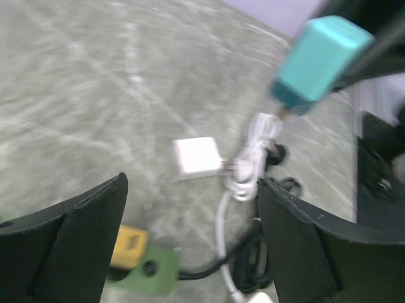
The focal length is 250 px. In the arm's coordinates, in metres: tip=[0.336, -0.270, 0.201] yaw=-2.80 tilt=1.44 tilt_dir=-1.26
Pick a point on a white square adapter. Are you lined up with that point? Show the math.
White square adapter: pixel (197, 156)
Where the gripper would land, going straight down: (158, 244)
Offset right in the picture: about 0.039 m
Offset up in the picture: about 0.113 m
Picture right, in the arm's axes = (cos(yaw), sin(yaw)) = (cos(-2.80), sin(-2.80)) = (-0.942, -0.335)
Picture up, in the arm's axes = (-sin(yaw), cos(yaw)) = (0.335, -0.942)
Move = offset right * picture right + offset up * picture up = 0.039 * (-0.942, -0.335) + 0.113 * (0.335, -0.942) = (0.001, -0.120) m
Target = tip + move = (0.336, -0.270) + (0.001, -0.120) = (0.337, -0.390) m
Distance to move = sqrt(0.001^2 + (-0.120)^2) = 0.120 m
Lined up (within 0.02 m)? 0.120 >= 0.02, so no
